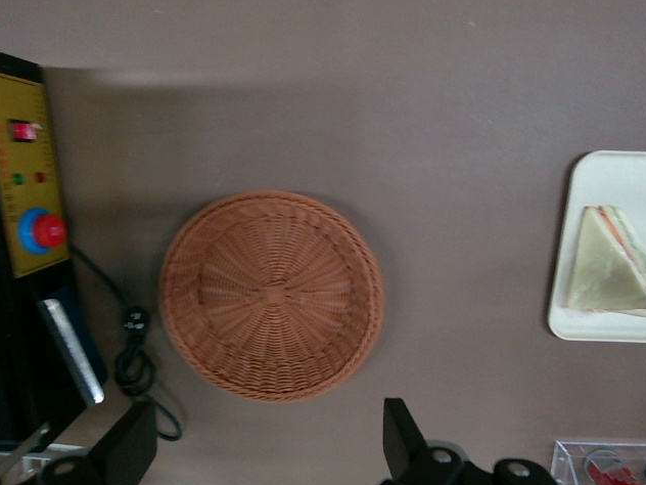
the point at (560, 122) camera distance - 0.509 metres
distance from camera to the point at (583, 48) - 0.490 metres
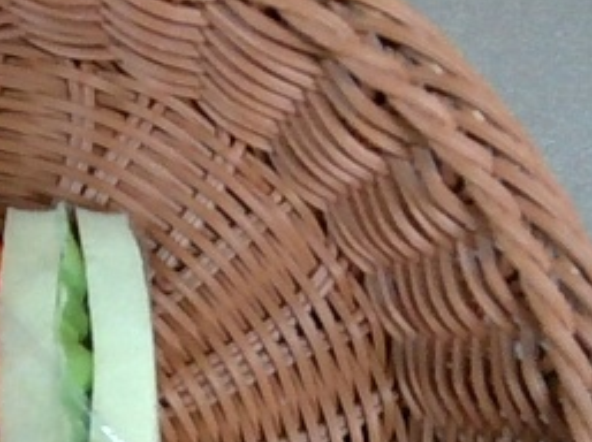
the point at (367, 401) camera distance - 0.211 metres
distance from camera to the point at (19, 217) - 0.180 metres
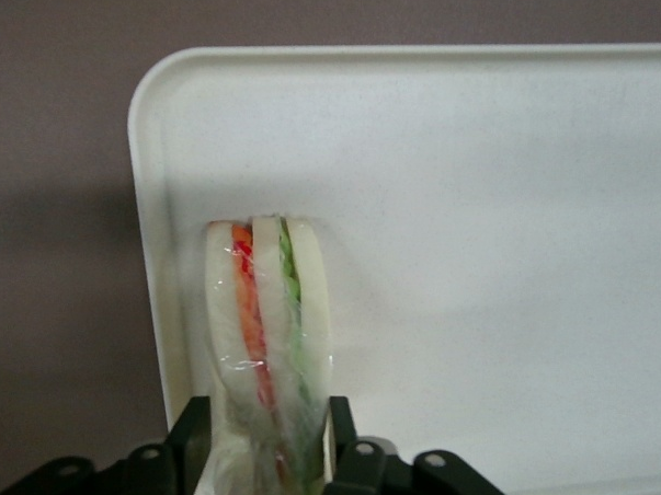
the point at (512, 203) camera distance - 0.216 metres
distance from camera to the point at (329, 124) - 0.196 metres
